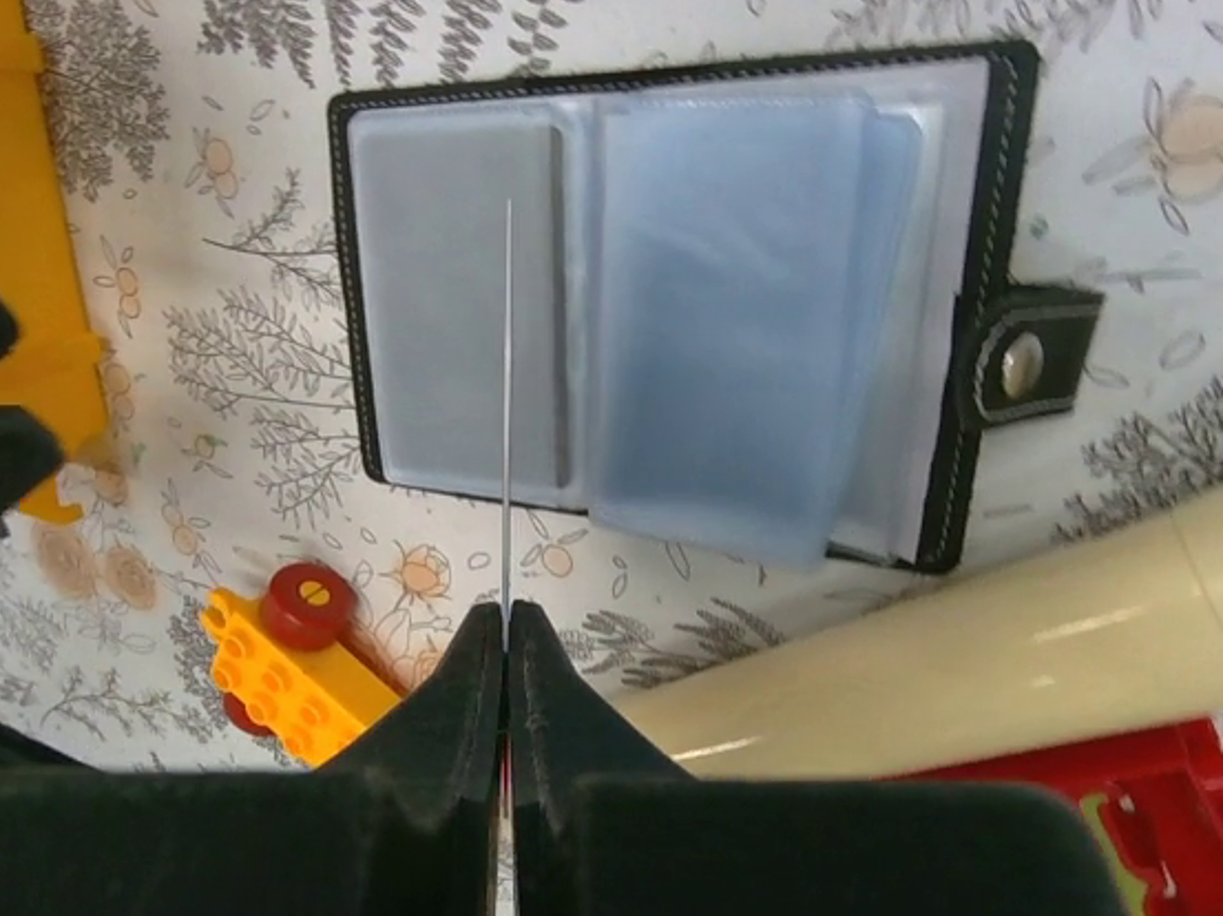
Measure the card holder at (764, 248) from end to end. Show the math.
Actual size ≈ 17.0 cm
Opposite edges: (355, 353), (1094, 296)
Size in the image = sqrt((1094 - 355)^2 + (353 - 296)^2) = 741 px
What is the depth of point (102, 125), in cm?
26.3
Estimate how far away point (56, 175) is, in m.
0.280
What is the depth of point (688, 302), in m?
0.184
